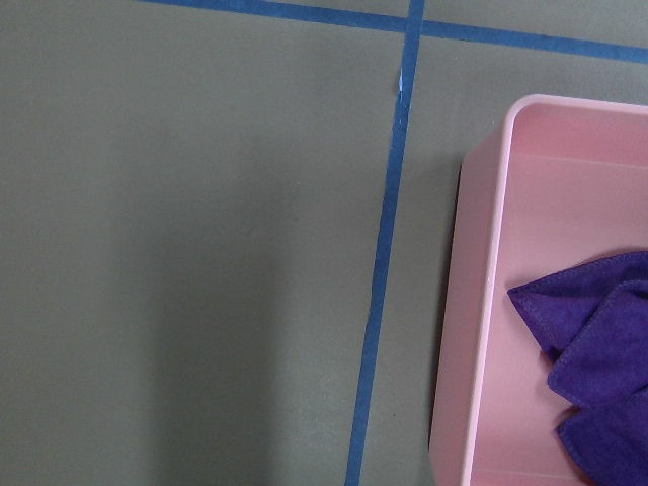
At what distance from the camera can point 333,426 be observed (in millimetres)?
333

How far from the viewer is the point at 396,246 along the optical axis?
0.327 metres

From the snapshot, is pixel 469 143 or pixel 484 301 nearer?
pixel 484 301

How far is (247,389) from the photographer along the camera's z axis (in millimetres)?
332

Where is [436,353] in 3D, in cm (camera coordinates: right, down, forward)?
(7.9, 7.9, 33.0)

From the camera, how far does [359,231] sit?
12.84 inches

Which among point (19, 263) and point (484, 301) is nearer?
point (484, 301)

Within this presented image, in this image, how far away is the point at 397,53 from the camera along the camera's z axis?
320 millimetres

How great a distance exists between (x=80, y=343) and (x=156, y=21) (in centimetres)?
23.0

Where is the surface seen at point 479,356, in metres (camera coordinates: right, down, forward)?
(0.075, 0.056, 0.229)

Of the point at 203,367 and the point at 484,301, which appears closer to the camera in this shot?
the point at 484,301

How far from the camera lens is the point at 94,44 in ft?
1.052

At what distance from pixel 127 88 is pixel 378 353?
0.254 metres

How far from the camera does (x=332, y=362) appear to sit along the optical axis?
1.086 ft

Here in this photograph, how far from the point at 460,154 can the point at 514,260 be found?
0.083 meters

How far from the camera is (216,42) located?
320mm

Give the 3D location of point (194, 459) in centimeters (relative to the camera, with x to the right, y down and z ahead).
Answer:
(-9.3, 15.6, 33.5)

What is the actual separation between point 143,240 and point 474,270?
0.221 meters

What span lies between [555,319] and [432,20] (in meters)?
0.215

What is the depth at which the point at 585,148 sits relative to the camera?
0.288 m
